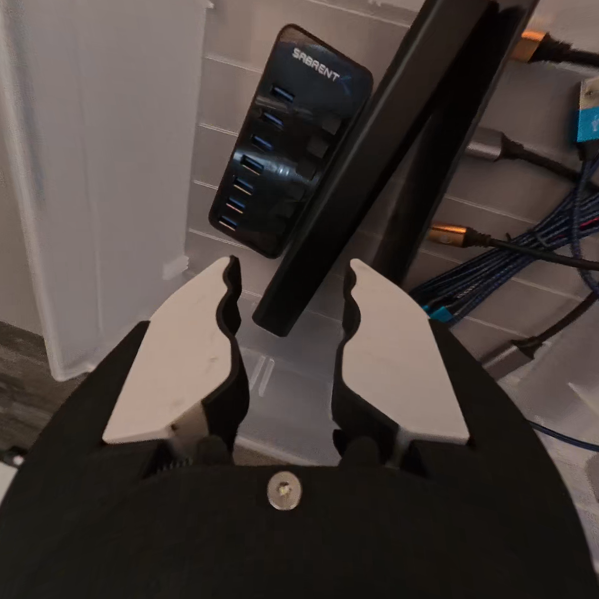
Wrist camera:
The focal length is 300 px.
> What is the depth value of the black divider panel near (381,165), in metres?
0.125m
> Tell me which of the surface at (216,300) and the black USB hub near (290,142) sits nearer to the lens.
The surface at (216,300)
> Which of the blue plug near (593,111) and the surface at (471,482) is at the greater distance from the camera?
The blue plug near (593,111)
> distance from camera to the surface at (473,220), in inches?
6.9in
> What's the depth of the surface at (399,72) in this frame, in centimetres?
10.9cm
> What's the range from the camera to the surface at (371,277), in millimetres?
112mm
